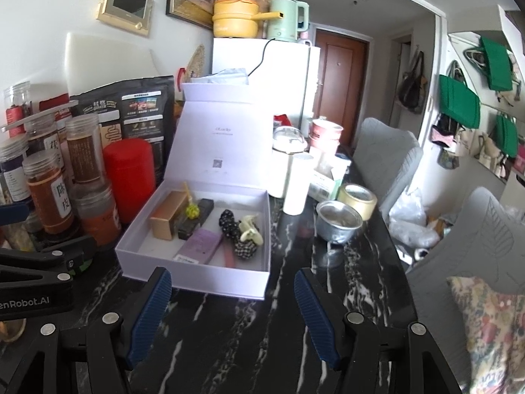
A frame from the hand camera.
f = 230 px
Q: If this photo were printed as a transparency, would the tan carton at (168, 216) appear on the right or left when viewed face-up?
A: Left
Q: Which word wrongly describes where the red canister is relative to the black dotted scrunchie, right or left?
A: Right
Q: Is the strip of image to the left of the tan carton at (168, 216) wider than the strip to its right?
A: No
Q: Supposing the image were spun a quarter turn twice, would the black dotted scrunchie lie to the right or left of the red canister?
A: Left
